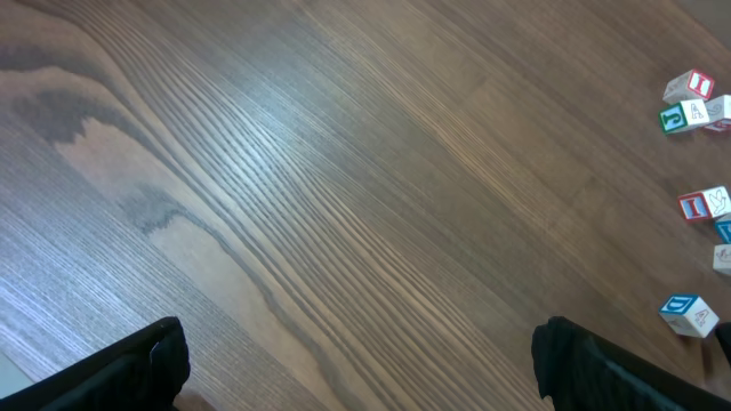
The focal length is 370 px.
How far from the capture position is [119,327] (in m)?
0.324

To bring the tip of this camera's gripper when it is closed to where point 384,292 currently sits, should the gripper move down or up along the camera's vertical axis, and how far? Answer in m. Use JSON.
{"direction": "down", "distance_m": 0.050}

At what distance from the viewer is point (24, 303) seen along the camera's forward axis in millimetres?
317

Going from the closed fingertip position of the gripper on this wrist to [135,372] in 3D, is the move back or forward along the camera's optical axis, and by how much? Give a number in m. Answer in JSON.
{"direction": "back", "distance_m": 0.020}

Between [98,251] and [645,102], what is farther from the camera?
[645,102]

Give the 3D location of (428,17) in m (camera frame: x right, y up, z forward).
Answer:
(0.073, 0.219, 0.426)

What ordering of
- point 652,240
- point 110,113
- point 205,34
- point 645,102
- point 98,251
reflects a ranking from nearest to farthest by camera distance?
point 98,251 < point 110,113 < point 205,34 < point 652,240 < point 645,102

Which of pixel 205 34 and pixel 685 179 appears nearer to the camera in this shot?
pixel 205 34

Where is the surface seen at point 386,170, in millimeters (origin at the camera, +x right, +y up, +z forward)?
(21, 37, 384)

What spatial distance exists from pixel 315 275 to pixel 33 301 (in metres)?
0.244

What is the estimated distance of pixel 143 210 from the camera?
344 mm

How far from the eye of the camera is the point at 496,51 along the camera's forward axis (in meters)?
0.430

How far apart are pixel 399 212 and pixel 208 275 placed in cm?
19.1

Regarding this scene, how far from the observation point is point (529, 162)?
408 millimetres

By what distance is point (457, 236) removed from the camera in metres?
0.381

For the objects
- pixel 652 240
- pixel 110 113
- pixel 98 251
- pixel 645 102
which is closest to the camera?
pixel 98 251

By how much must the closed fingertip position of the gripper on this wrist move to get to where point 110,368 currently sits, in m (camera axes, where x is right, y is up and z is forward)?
(-0.047, 0.004, -0.027)

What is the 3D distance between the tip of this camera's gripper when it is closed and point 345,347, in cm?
27.0

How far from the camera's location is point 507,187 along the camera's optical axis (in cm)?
39.9

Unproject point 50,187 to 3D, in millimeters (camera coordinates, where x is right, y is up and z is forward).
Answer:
(-290, 18, 337)

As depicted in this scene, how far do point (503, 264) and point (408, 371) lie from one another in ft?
0.471

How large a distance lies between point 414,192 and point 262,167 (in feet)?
0.508

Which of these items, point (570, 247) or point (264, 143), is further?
point (570, 247)

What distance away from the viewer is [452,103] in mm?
409

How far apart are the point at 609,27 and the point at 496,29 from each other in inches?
6.05

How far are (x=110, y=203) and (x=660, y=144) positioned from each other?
23.67 inches

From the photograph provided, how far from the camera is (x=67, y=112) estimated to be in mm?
352
